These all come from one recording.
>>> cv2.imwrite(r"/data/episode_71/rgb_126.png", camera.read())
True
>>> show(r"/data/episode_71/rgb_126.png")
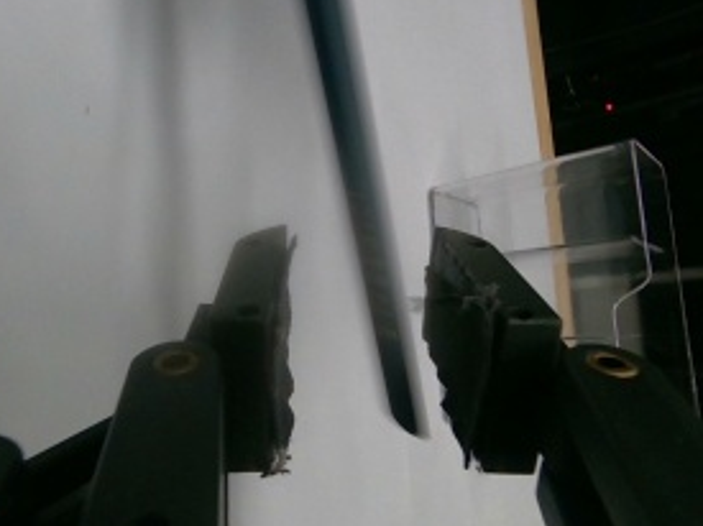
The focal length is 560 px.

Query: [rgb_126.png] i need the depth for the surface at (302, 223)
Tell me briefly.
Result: Roughly 22.6 cm from the viewpoint.
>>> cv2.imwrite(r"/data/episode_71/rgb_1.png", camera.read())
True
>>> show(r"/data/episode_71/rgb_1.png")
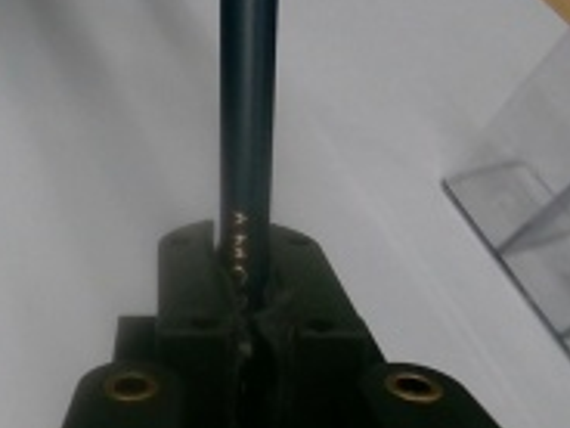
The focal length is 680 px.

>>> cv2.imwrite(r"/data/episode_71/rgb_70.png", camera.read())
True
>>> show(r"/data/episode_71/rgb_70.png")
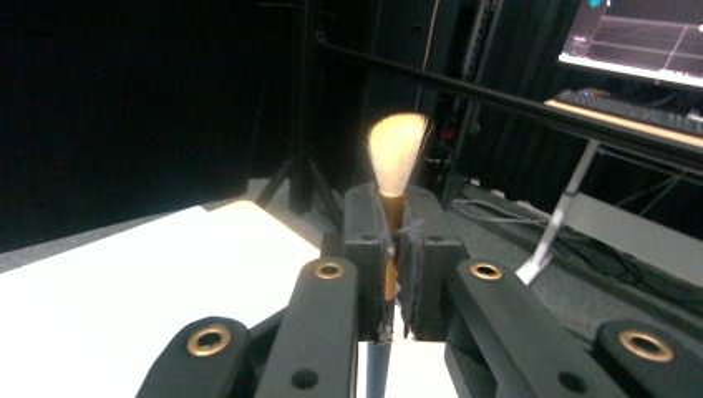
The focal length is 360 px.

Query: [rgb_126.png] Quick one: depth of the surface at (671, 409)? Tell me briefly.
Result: Close to 7.0 cm.
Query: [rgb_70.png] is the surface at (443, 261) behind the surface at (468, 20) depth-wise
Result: no
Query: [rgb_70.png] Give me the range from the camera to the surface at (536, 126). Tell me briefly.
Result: 184.4 cm or so.
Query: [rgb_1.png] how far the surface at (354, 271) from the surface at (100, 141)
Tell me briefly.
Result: ~11.3 cm
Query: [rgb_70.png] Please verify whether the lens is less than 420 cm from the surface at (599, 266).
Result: yes
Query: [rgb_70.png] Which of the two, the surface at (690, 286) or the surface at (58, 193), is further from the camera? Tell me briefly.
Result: The surface at (690, 286).
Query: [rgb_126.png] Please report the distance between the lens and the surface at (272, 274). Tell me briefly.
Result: Depth: 9.1 cm.
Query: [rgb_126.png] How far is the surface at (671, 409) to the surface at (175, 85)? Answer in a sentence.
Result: They're about 17.0 cm apart.
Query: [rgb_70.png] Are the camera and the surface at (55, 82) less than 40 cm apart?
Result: no
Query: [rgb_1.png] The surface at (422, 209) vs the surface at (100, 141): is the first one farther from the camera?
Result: yes
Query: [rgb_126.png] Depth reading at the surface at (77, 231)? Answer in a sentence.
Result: It's 15.2 cm away.
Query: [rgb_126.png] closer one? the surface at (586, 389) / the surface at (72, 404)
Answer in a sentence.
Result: The surface at (586, 389) is the nearer one.
